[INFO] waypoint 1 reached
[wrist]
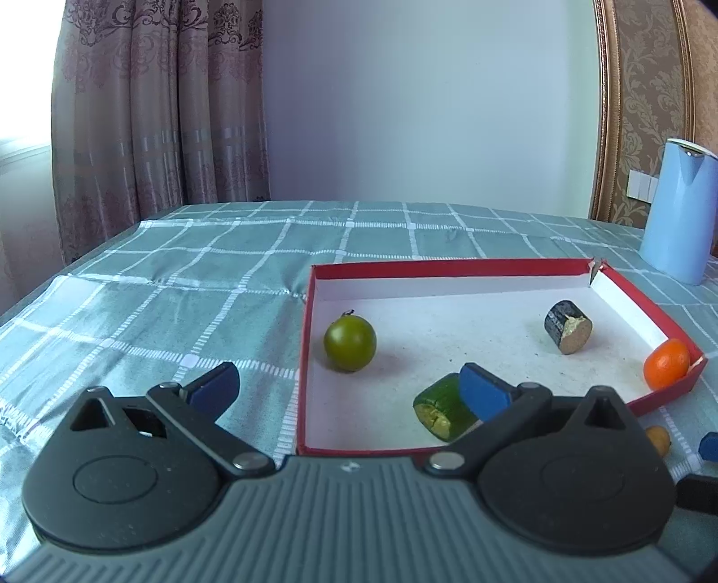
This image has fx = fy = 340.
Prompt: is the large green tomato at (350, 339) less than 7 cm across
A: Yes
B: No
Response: A

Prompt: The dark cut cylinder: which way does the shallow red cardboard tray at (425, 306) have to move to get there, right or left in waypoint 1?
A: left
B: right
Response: B

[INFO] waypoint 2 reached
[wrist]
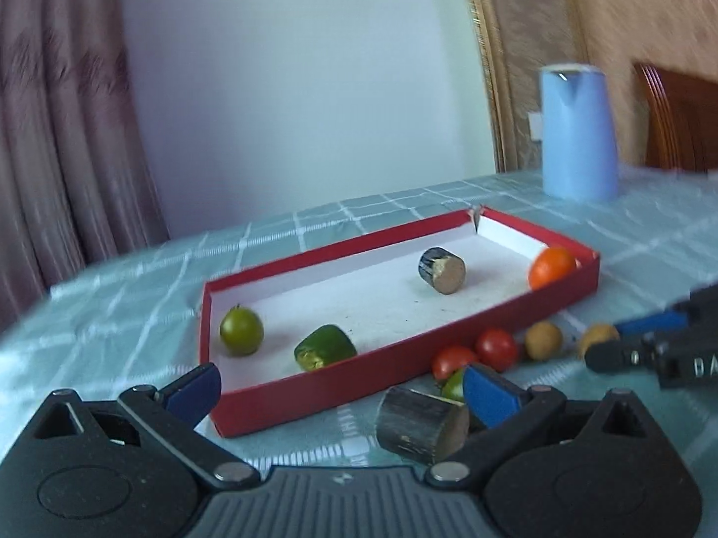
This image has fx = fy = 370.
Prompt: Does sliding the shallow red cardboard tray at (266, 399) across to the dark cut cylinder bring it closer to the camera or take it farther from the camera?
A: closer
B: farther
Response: B

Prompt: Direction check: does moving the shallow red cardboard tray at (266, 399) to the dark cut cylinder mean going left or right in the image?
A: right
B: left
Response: A

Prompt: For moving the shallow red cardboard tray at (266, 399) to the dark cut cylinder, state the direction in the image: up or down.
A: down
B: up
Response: B

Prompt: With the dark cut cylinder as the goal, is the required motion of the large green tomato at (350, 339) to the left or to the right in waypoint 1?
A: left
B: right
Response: B

